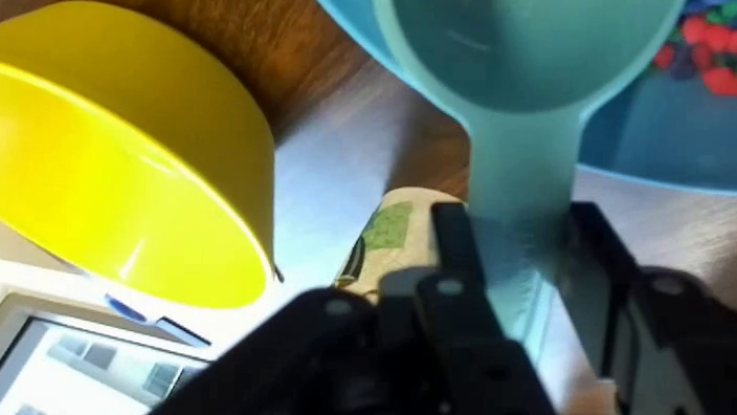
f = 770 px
Question: How far apart, point to point, are the spot at pixel 320,36 and the spot at pixel 411,307? Give it in mm. A rough figure will do. Number only.
Answer: 179

Question: How far apart, point to point, are the spot at pixel 107,254 and the spot at pixel 263,284? Give it in mm. A rough figure will do. Number only.
Answer: 121

Question: How far apart, point to point, are the spot at pixel 183,266 and the spot at pixel 310,330? Give it in mm. A rough figure will do. Number only.
Answer: 302

Question: the depth at the spot at pixel 310,330? Give it in mm. A rough figure will do. Number only.
Answer: 114

Question: The spot at pixel 263,284 vs the spot at pixel 183,266: is the first one nearer the camera? True or false?
Answer: true

Question: Could you check if the spot at pixel 644,318 is closer to the camera than 200 millimeters? True or false?
Answer: true

Question: Where along the depth axis is the spot at pixel 320,36, counting from the camera? Give it in mm. A rough figure will do. Number only.
Answer: 288

